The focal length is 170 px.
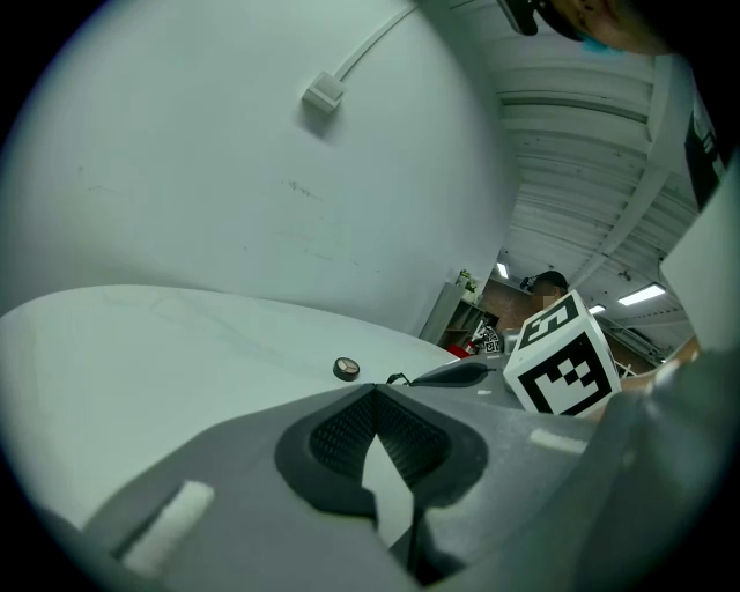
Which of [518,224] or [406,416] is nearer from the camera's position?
[406,416]

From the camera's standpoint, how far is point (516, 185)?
1.338 meters

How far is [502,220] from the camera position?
53.64 inches

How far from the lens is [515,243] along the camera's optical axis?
2.848m

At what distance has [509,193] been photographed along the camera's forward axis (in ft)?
4.191

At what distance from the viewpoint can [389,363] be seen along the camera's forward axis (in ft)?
1.345

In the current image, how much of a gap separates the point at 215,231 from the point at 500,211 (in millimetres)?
1868

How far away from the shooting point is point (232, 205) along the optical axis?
310mm

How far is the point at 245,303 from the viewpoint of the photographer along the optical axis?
0.381 m

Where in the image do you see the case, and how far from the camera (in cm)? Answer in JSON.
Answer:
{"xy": [346, 368], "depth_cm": 30.2}

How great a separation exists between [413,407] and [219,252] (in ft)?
1.602

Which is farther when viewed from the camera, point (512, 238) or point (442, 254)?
point (512, 238)

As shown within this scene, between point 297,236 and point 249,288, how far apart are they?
0.193 meters

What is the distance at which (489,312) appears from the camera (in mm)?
4418

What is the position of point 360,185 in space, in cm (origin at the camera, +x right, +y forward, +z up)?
(-3.5, 48.0, 34.3)

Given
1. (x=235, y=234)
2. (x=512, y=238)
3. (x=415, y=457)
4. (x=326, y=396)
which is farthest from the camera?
(x=512, y=238)

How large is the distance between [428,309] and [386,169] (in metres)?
0.802

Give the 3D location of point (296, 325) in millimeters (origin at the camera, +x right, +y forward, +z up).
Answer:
(-181, 400, -68)
